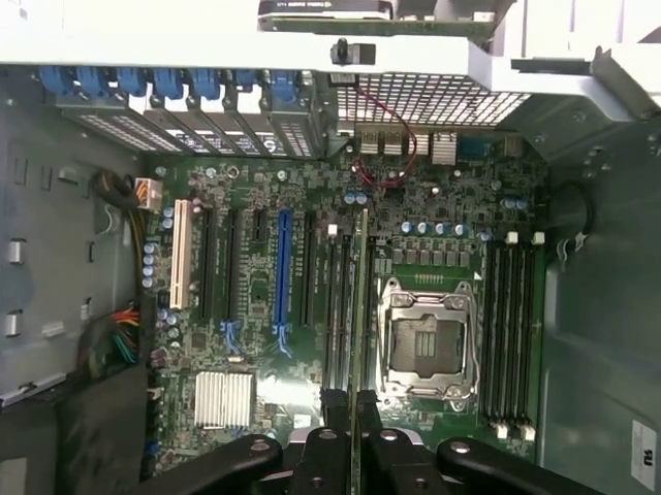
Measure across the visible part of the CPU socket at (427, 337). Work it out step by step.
True size ≈ 8.3 cm
Endpoints: (426, 397), (429, 292)
Size in pixels = √((429 − 426)² + (397 − 292)²) = 105 px
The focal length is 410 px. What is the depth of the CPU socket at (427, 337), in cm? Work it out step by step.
Distance = focal length × true size ÷ size in pixels = 410 × 8.3 ÷ 105 = 32.4 cm
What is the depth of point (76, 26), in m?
0.353
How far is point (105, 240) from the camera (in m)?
0.292
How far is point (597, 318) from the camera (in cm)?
25.4
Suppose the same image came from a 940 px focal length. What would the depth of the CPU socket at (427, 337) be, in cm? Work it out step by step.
Distance = focal length × true size ÷ size in pixels = 940 × 8.3 ÷ 105 = 74.3 cm
